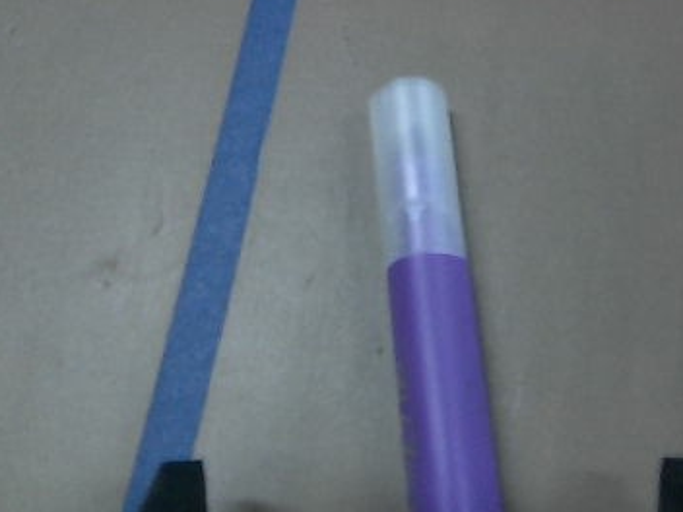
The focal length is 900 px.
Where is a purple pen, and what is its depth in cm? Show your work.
Position in the image: (445, 396)
Edges: (397, 356), (479, 346)
Size in pixels = sqrt((479 - 397)^2 + (356 - 346)^2) = 83 px
Real size: about 1.5 cm
Depth = focal length * real size / size in pixels = 900 * 1.5 / 83 = 16.3 cm
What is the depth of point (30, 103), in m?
0.195
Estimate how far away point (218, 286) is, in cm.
17.5
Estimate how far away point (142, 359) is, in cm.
17.1
